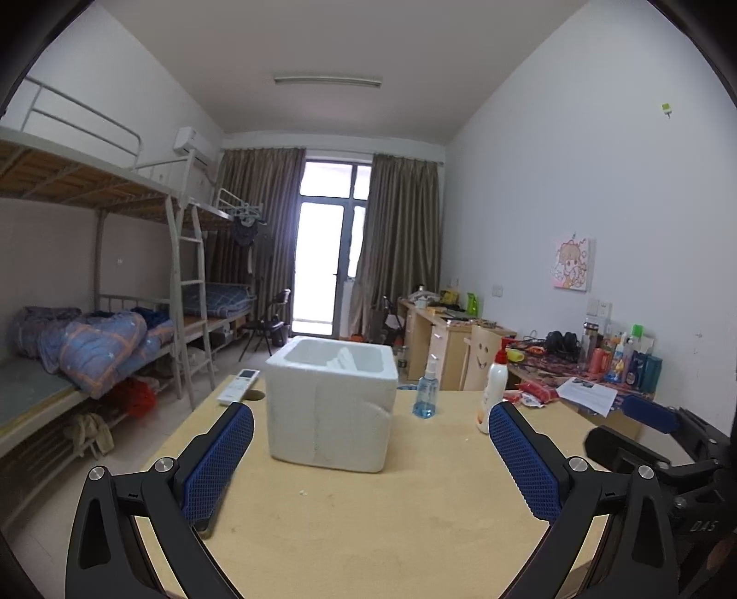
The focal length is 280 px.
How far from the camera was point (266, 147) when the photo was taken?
3.400 metres

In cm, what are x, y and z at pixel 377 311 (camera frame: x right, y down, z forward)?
(7.7, -11.0, 352.4)

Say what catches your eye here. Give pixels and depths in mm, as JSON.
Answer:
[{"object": "white remote", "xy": [238, 386], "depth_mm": 573}, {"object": "light wooden table", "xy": [369, 521], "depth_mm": 285}, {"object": "white pump bottle", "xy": [493, 392], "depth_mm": 506}, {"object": "blue spray bottle", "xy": [426, 392], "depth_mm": 574}, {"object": "white foam box", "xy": [333, 406], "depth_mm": 360}]

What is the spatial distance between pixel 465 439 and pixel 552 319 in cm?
138.3

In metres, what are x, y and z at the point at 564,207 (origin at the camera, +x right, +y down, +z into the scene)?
(1.194, -0.698, 1.344)

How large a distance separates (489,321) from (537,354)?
3.559 ft

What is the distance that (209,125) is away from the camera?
9.048ft

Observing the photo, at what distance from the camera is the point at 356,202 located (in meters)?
3.763

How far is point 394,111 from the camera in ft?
9.315

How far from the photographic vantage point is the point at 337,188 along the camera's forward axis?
146.77 inches

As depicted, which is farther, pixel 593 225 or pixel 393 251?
pixel 393 251

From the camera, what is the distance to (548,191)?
58.57 inches

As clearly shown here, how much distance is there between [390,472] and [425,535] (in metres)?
0.134

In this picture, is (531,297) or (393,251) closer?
(531,297)

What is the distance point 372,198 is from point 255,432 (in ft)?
12.047

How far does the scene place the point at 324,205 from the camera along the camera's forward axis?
3757 mm

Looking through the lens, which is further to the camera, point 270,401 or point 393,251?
point 393,251

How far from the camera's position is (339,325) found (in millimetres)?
4001
